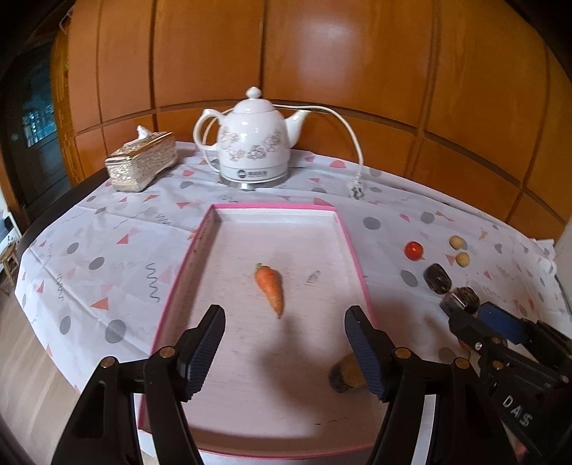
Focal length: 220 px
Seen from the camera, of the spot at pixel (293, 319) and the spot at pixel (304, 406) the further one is the spot at pixel (293, 319).
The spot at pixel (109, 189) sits 437 millimetres from the camera.
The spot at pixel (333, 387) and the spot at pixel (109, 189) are 646 millimetres apart.
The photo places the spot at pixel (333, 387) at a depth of 156 millimetres.
